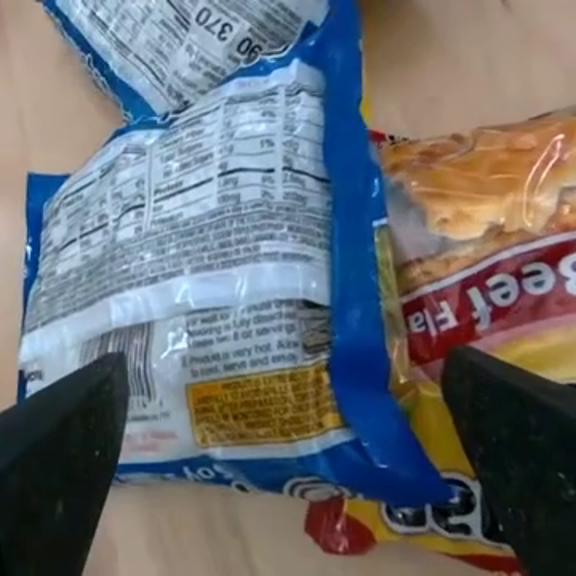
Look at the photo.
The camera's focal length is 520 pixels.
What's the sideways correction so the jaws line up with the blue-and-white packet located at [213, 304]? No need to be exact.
18 millimeters to the left
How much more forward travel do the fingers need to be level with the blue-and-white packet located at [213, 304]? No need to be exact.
8 millimeters
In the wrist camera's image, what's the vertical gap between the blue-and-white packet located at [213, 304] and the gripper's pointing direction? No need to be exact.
13 millimeters up
